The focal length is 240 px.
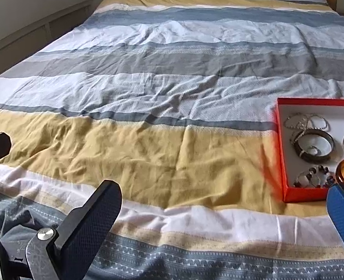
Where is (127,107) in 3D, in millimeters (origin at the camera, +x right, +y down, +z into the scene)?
(-99, -70, 529)

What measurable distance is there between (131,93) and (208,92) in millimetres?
185

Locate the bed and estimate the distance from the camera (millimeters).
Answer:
(141, 144), 437 millimeters

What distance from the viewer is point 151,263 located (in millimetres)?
252

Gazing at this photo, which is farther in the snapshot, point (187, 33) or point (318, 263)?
point (187, 33)

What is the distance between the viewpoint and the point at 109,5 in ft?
5.050

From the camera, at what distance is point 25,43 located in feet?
5.026

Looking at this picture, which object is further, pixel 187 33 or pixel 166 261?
pixel 187 33

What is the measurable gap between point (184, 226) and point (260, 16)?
3.737 feet

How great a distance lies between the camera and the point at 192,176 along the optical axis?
0.366 metres

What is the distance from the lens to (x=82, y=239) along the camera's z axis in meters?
0.079

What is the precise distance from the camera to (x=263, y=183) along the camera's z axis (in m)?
0.324

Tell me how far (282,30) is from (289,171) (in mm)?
734

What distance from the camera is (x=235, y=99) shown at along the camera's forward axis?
50.3 cm

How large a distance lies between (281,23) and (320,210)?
93.8 centimetres

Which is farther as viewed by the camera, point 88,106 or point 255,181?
point 88,106

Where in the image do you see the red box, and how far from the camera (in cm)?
(311,194), 27.8 cm

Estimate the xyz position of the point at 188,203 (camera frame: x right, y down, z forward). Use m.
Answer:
(0.021, 0.088, 0.326)

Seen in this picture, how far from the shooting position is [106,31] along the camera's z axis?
3.731 ft
